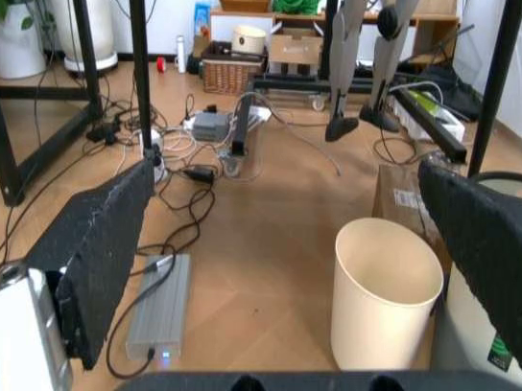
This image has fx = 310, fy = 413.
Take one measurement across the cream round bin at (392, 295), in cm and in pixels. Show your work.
Real size ≈ 20.9 cm
Edge pixels: (334, 292), (435, 298)
Size in pixels = √((435 − 334)² + (298 − 292)²) = 101 px
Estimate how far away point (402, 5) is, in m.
1.130
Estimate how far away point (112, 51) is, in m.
2.496
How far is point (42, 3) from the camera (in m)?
2.382
